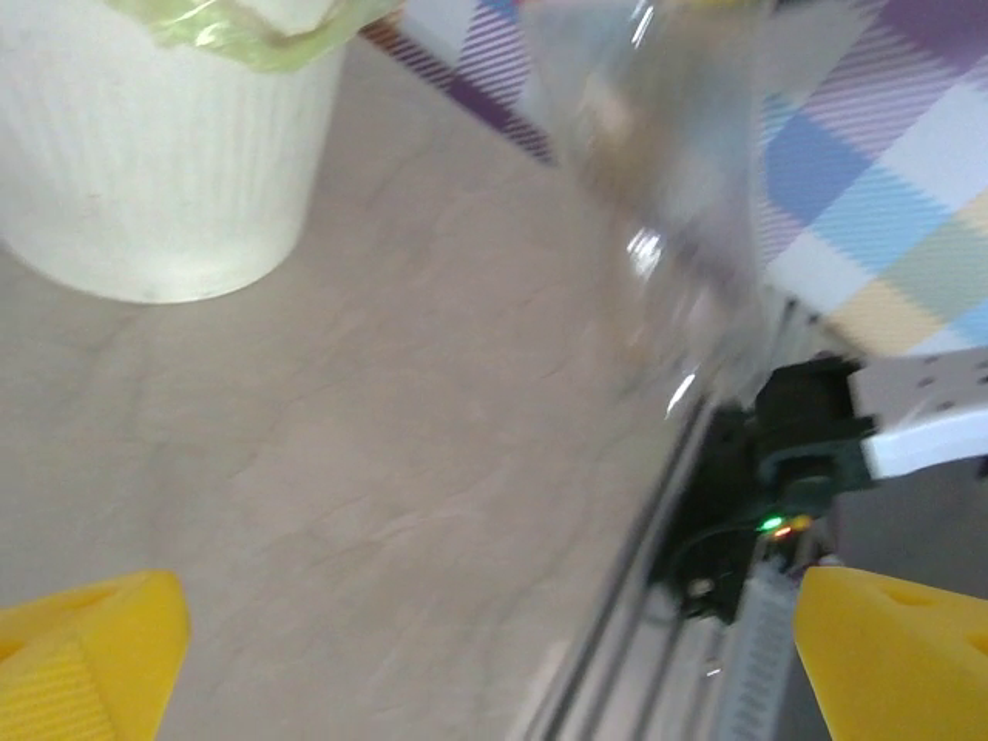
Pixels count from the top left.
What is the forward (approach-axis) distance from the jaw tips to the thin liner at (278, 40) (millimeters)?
264 mm

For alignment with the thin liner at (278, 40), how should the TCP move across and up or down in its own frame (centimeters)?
10 cm to the left; 9 cm up

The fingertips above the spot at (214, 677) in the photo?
yes

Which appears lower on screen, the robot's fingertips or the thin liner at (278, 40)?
the robot's fingertips

